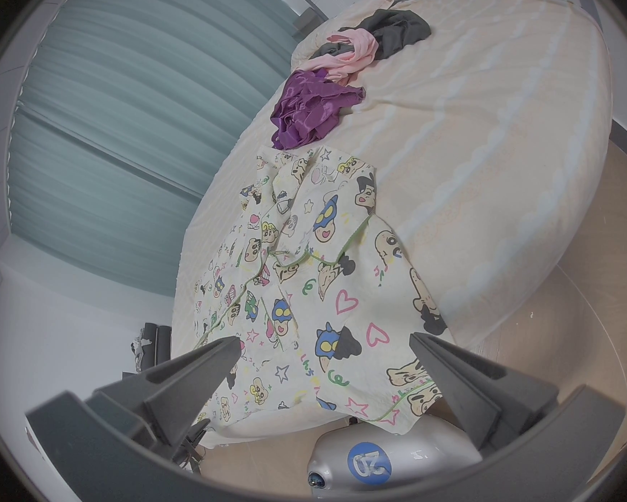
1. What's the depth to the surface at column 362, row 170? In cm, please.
22.4 centimeters
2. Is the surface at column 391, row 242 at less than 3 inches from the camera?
no
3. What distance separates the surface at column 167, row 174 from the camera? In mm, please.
1281 millimeters
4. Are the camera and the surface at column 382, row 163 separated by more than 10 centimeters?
yes
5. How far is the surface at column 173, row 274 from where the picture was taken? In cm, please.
193.1 centimeters
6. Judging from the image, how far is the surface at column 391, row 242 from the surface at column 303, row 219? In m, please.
0.157 meters
